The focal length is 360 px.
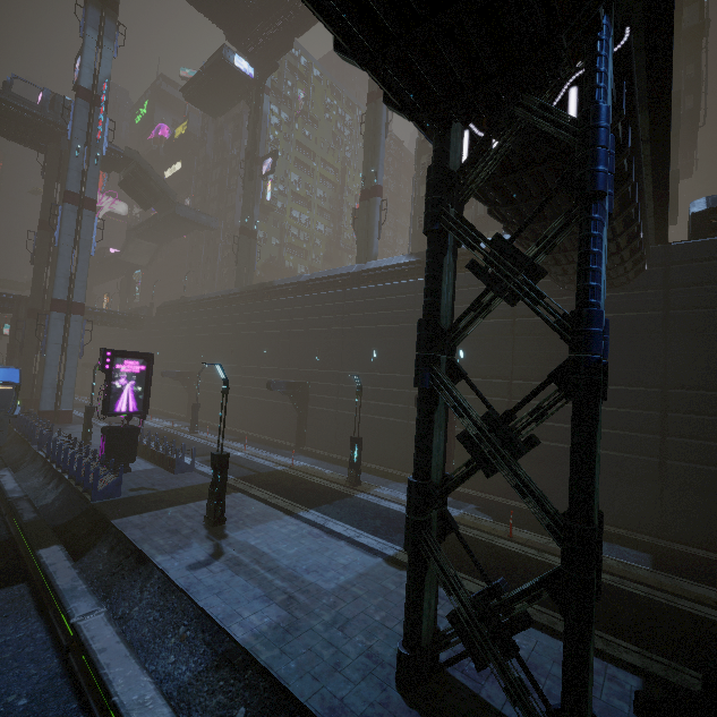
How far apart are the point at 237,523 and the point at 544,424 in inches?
558

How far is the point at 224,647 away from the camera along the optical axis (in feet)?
24.6

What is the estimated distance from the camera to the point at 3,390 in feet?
78.7

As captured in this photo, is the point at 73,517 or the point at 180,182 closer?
the point at 73,517

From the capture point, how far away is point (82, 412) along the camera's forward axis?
37165mm

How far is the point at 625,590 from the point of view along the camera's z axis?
33.9ft

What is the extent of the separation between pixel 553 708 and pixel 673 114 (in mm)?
37208

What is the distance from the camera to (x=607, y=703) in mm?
6501

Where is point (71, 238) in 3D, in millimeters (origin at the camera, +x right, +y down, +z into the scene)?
(-23720, -9933, 29995)

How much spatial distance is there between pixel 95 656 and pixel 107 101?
4102 centimetres

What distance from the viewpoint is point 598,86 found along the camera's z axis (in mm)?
5353

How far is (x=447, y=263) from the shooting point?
7155mm

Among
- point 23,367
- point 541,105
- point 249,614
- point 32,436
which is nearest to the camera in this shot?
point 541,105

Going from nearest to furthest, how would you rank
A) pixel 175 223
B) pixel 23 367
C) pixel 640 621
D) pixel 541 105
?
pixel 541 105, pixel 640 621, pixel 23 367, pixel 175 223

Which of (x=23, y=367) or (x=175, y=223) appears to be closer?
(x=23, y=367)

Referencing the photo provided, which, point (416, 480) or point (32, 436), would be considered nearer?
point (416, 480)

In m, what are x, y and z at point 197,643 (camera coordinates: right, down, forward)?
(-3.48, 6.18, 7.86)

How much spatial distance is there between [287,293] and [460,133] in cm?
2565

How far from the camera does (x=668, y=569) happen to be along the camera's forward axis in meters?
11.8

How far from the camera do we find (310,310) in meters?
28.7

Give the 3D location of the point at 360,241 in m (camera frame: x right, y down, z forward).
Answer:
(0.18, -10.26, 31.86)

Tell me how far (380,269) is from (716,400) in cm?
1846

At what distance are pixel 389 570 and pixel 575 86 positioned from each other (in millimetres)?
12181
